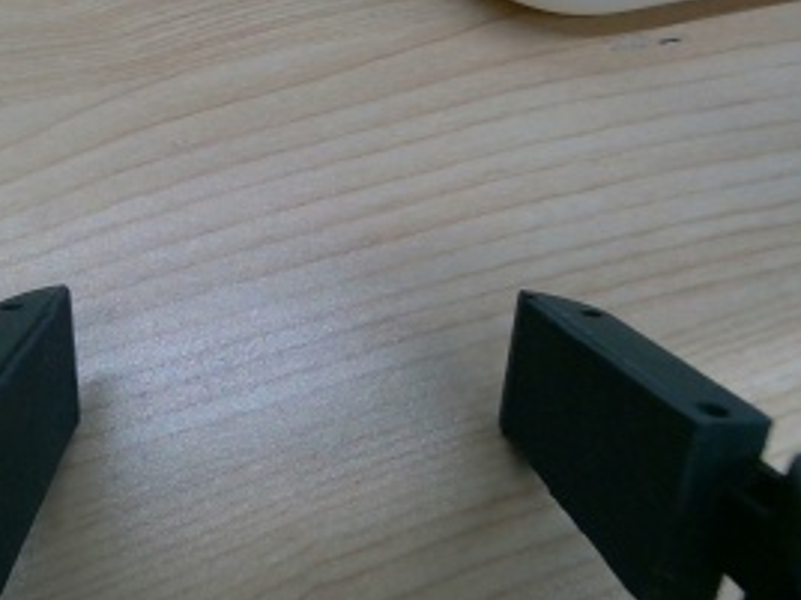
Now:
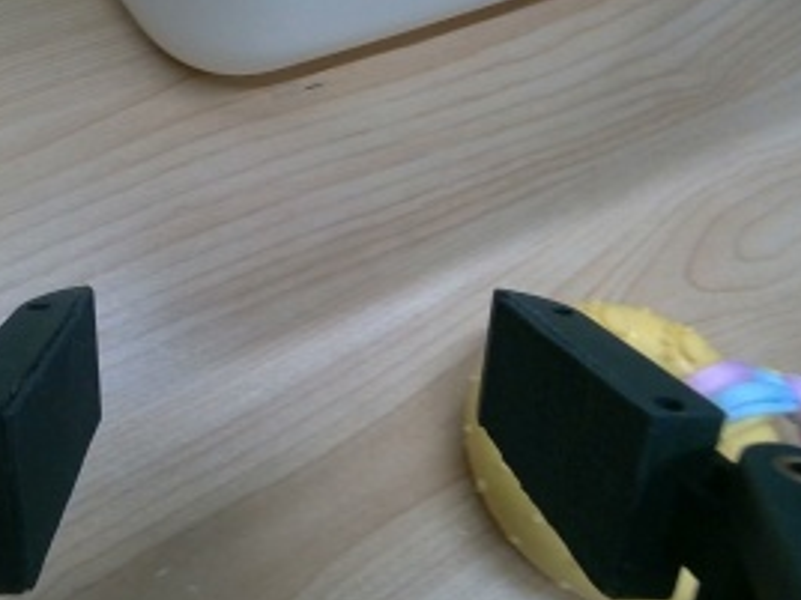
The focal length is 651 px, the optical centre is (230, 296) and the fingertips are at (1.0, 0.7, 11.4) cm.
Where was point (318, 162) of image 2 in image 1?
[684, 134]
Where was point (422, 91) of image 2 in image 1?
out of view
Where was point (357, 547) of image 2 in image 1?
out of view
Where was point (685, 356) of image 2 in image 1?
out of view
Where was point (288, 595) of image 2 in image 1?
out of view
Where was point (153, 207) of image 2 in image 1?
[457, 166]
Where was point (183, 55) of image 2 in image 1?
out of view
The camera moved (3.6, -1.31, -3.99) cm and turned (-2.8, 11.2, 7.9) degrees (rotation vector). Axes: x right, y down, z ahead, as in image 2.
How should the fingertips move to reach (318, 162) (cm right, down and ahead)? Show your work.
In image 1: (684, 134)
Lens distortion: small
With the camera's turn undone = (684, 134) rotated by (2.8, -11.2, -7.9) degrees = (496, 71)
Parallax in x = 496 - 318 = 178 px
Pixels from centre = 496 - 230 = 266 px
Depth = (focal length × move right - pixels from centre × move ahead) / parallax = (651 × 3.6 - 266 × (-3.99)) / 178 = (2343.6 - (-1061.34)) / 178 = 3404.94 / 178 = 19.1 cm
Right of the camera = (x - centre x) × depth / focal length = (318 - 230) × 19.1 / 651 = 2.6 cm
Down from the camera = (y - centre y) × depth / focal length = (162 - 296) × 19.1 / 651 = -3.9 cm
Offset = (right, down, depth) - fingertips = (2.6, -3.9, 19.1) - (1.0, 0.7, 11.4) = (1.6, -4.6, 7.7) cm
Between the fingers? no
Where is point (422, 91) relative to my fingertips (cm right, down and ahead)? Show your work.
In image 1: out of view, so can't triangulate
Depth ≈ 20.7 cm
Right of the camera = (x - centre x) × depth / focal length = (422 - 230) × 20.7 / 651 = 6.1 cm
Down from the camera = (y - centre y) × depth / focal length = (91 - 296) × 20.7 / 651 = -6.5 cm
Offset = (right, down, depth) - fingertips = (6.1, -6.5, 20.7) - (1.0, 0.7, 11.4) = (5.1, -7.2, 9.3) cm
Between the fingers? no
